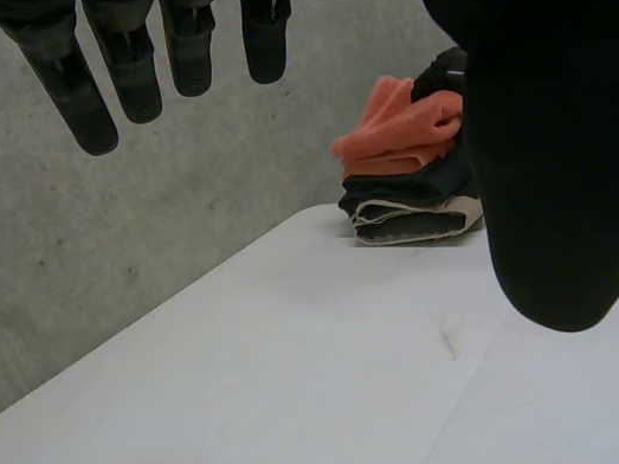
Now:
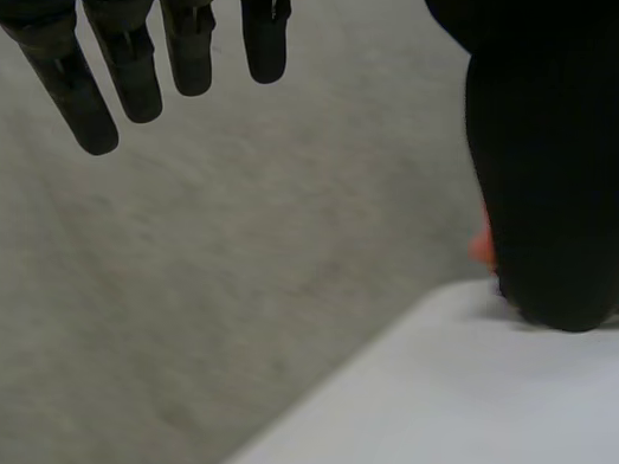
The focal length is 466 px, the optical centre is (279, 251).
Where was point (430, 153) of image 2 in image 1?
[306, 75]
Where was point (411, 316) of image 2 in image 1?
[271, 233]
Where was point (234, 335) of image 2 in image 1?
[82, 239]
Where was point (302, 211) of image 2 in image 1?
[165, 117]
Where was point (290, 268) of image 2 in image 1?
[149, 175]
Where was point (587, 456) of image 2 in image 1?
[378, 345]
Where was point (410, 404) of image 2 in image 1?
[249, 308]
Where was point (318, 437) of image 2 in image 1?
[161, 339]
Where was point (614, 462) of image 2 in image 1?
[396, 348]
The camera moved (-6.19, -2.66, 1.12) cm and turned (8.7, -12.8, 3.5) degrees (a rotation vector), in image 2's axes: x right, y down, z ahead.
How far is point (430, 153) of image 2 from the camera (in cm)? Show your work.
In image 1: (306, 75)
Lens distortion: small
Without the rotation = (306, 75) rotated by (-8.7, 12.8, -3.5) degrees = (401, 143)
Disparity in x = 401 − 430 = -29 px
Pixels from centre = 401 − 279 = 122 px
Depth = (focal length × move right − pixels from centre × move ahead) / disparity = (466 × (-6.19) − 122 × 1.12) / (-29) = (-2884.54 − 136.64) / (-29) = -3021.18 / (-29) = 104.2 cm
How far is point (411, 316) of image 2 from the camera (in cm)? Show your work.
In image 1: (271, 233)
Lens distortion: small
Without the rotation = (271, 233) rotated by (-8.7, 12.8, -3.5) degrees = (378, 302)
Disparity in x = 378 − 411 = -33 px
Pixels from centre = 378 − 279 = 99 px
Depth = (focal length × move right − pixels from centre × move ahead) / disparity = (466 × (-6.19) − 99 × 1.12) / (-33) = (-2884.54 − 110.88) / (-33) = -2995.42 / (-33) = 90.8 cm
